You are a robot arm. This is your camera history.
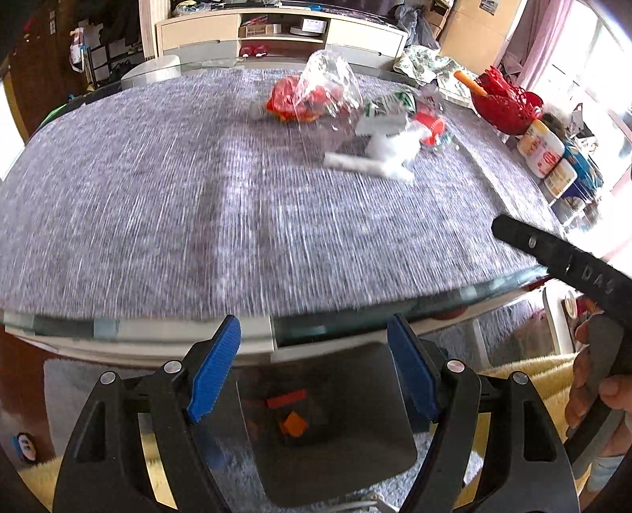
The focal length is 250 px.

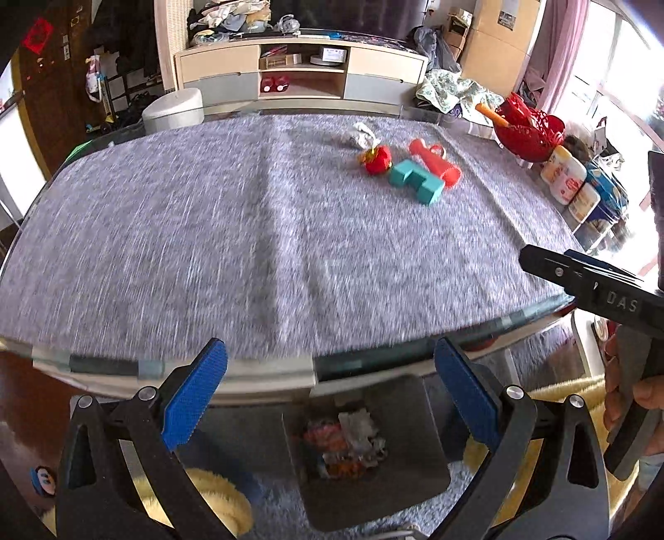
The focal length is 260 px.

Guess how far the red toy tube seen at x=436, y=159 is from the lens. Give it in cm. around 30.3 cm
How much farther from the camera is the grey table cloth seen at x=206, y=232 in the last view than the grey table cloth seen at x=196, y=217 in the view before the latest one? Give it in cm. 6.5 cm
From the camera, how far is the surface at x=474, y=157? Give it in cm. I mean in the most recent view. around 38.9 cm
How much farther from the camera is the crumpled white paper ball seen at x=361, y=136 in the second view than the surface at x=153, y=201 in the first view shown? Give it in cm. 16.0 cm
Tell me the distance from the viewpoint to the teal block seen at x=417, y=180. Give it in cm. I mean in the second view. around 28.6 cm
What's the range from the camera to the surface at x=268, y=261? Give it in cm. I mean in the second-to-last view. around 14.8 cm
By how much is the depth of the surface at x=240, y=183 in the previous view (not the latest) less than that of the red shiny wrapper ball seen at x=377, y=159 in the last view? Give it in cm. 10.5 cm
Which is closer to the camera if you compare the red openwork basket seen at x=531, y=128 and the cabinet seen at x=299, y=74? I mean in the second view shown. the red openwork basket
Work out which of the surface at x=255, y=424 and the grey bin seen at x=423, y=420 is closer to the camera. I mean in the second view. the grey bin seen at x=423, y=420
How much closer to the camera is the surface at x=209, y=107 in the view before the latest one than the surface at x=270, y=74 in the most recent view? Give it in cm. 96.6 cm
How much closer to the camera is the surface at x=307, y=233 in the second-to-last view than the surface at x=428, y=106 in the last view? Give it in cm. 110.5 cm
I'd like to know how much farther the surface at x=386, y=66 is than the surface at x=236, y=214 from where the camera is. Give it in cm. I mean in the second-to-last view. around 100.0 cm
